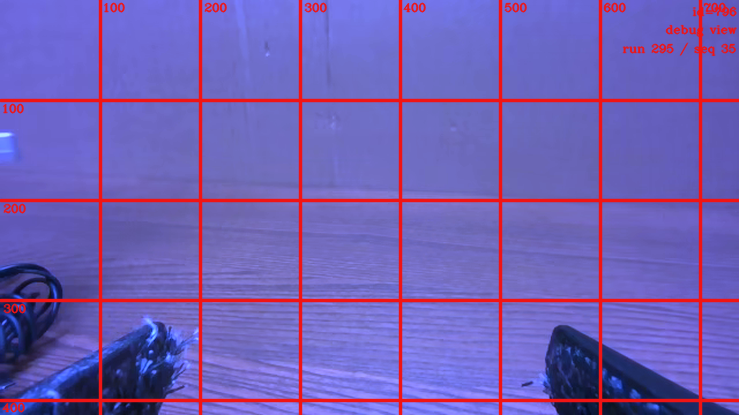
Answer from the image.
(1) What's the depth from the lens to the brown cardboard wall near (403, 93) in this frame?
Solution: 22.5 in
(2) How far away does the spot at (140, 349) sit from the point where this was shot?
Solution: 3.1 in
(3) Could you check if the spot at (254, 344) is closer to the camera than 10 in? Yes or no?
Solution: no
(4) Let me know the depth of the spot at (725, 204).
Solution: 22.0 in
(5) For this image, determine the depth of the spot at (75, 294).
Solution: 15.6 in
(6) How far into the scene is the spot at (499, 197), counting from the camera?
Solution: 23.6 in
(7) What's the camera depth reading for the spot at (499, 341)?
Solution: 13.0 in
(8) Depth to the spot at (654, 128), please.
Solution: 21.0 in
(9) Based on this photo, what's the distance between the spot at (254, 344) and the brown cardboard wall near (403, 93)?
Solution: 16.1 in
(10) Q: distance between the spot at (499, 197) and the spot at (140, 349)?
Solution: 23.0 in
